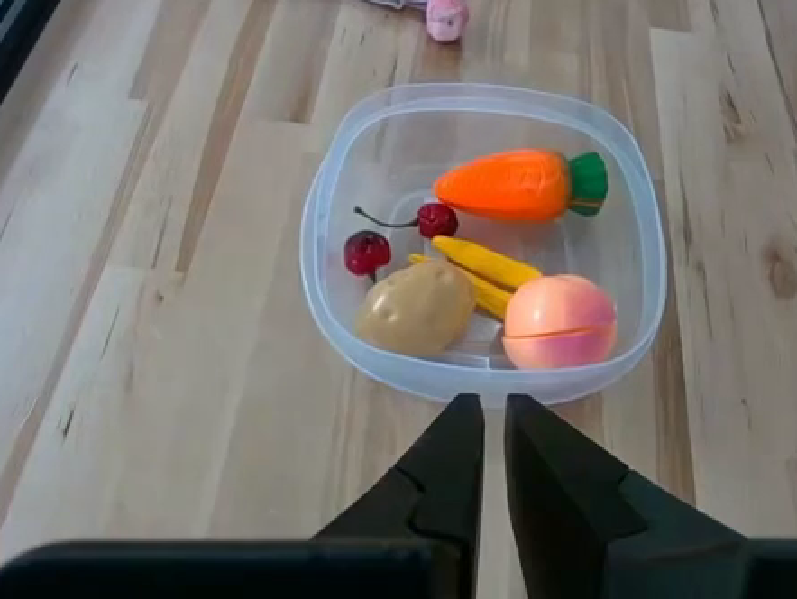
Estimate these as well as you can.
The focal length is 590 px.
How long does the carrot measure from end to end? 3.6 in
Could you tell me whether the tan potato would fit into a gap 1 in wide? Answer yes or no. No
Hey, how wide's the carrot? 1.4 in
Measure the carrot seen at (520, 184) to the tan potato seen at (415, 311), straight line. 3.6 in
